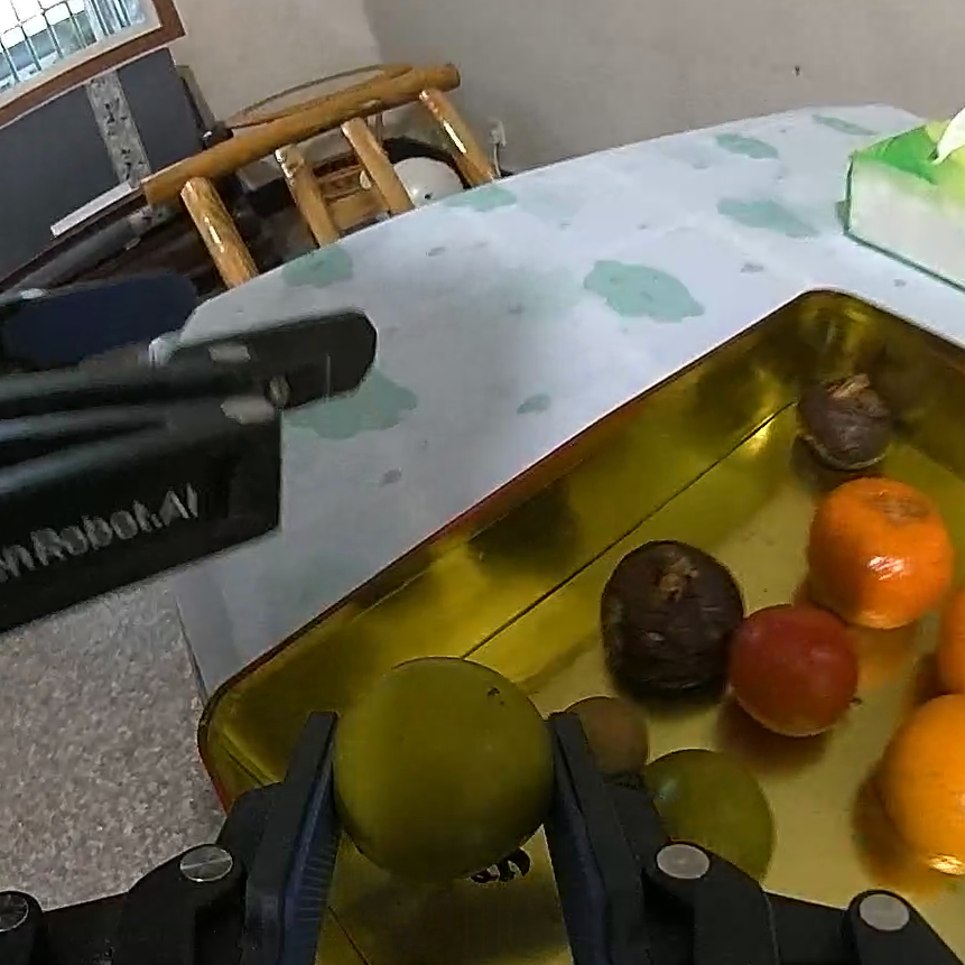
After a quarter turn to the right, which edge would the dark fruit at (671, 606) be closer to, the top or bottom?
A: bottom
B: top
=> A
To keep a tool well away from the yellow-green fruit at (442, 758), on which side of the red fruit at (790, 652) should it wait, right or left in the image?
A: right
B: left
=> A
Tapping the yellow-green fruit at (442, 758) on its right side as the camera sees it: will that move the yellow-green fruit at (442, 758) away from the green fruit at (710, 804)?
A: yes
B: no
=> A
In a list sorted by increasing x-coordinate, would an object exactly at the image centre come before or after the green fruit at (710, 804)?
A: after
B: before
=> B
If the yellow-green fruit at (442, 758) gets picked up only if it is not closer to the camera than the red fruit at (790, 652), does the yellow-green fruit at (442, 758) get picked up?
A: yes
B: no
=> B
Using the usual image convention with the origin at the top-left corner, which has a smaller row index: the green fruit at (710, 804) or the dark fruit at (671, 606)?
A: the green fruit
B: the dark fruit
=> B
